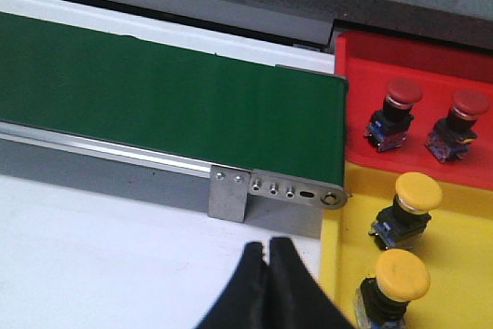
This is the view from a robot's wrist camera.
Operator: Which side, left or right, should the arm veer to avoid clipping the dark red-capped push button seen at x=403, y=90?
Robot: left
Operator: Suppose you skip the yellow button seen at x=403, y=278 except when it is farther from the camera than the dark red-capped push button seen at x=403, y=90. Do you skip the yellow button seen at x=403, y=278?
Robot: yes
